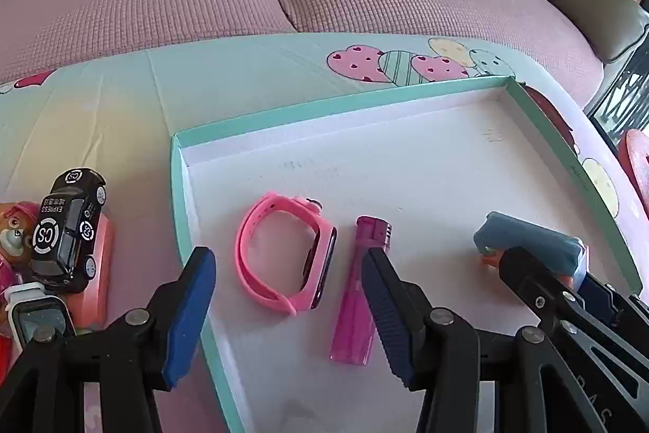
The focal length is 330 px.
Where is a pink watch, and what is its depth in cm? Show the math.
Position in the image: (306, 209)
Edges: (236, 239), (328, 265)
Span in the image = √((328 - 236)² + (265 - 239)²) = 96 px
Actual span ≈ 4.8 cm
Distance from the camera = focal length × actual span / span in the image = 330 × 4.8 / 96 = 16.5 cm
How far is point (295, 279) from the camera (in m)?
0.164
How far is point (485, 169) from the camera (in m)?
0.212
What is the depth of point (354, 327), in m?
0.142
